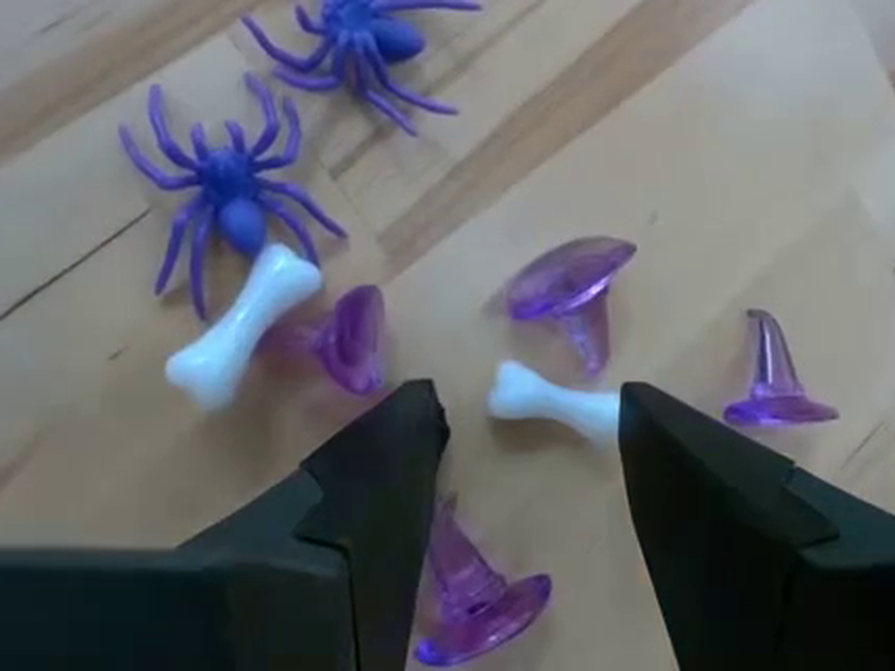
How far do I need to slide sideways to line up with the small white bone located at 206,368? left 47 mm
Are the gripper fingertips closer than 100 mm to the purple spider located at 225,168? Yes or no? yes
